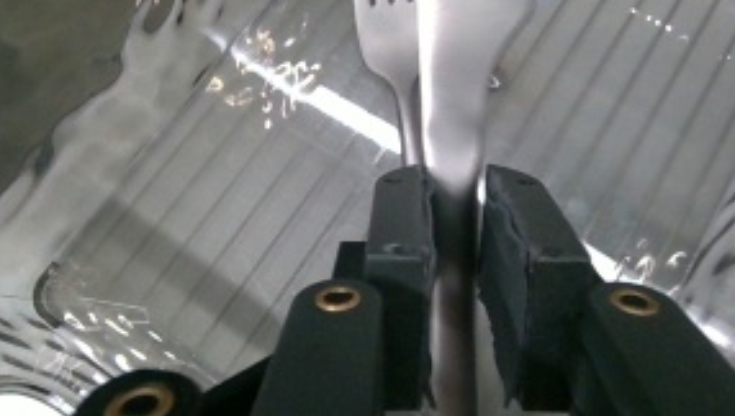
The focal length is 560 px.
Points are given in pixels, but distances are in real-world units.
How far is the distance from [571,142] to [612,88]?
2.2cm

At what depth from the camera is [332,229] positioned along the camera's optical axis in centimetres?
16.0

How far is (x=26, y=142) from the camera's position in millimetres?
131

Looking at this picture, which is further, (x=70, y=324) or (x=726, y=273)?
(x=70, y=324)

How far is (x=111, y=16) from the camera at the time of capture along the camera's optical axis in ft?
0.42

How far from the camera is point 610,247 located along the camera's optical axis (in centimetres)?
15.3

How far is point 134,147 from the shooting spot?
6.53 inches

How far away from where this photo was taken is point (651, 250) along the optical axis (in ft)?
0.50

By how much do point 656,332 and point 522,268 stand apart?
0.02 m

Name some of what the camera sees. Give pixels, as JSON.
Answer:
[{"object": "metal utensil", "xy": [471, 3]}]

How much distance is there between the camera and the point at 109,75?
0.455 ft

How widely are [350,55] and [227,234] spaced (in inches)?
2.57

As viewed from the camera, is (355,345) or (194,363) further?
(194,363)

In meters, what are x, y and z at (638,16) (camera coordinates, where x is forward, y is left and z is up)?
(0.168, -0.086, 0.061)

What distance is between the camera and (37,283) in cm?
16.3

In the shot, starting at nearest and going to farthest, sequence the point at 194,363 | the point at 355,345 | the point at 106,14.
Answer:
1. the point at 355,345
2. the point at 106,14
3. the point at 194,363

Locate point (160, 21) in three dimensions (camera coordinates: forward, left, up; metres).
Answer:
(0.143, 0.053, 0.048)
